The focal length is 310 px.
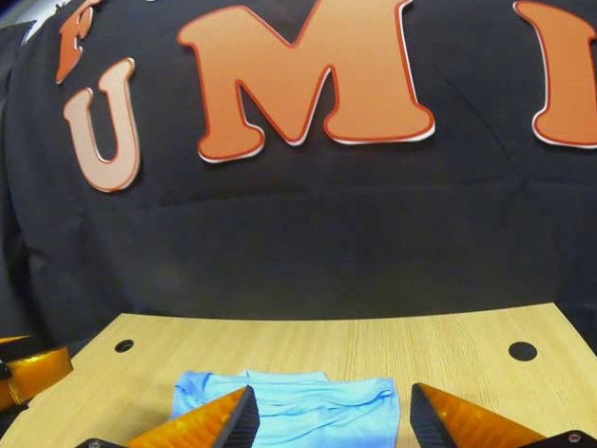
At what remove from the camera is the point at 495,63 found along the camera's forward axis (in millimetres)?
304

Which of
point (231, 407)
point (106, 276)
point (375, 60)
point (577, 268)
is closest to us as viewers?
point (231, 407)

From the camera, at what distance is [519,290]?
457mm

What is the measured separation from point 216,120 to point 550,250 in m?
0.610

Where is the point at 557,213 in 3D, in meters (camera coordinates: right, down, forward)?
(0.421, -0.038, 0.369)

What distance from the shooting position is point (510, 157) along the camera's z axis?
35.7 centimetres

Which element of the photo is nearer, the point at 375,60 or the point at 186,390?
the point at 375,60

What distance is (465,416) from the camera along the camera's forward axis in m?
0.083

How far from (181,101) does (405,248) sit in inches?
17.97

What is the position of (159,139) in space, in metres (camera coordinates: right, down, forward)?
(-0.240, -0.171, 0.470)

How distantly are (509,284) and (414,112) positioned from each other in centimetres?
38.6

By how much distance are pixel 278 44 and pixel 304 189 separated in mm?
256

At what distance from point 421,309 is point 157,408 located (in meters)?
0.520

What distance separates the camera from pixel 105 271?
2.123ft

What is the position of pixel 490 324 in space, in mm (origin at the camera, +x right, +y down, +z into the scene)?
(348, 199, 446)

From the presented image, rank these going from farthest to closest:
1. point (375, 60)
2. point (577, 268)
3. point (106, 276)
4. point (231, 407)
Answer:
1. point (106, 276)
2. point (577, 268)
3. point (375, 60)
4. point (231, 407)

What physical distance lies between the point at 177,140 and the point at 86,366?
580 mm

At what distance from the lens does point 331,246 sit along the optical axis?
493 mm

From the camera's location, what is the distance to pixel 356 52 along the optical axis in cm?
34.9

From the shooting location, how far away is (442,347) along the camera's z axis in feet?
1.393

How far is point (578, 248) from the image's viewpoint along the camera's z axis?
1.250 ft

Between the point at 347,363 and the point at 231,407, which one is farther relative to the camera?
the point at 347,363
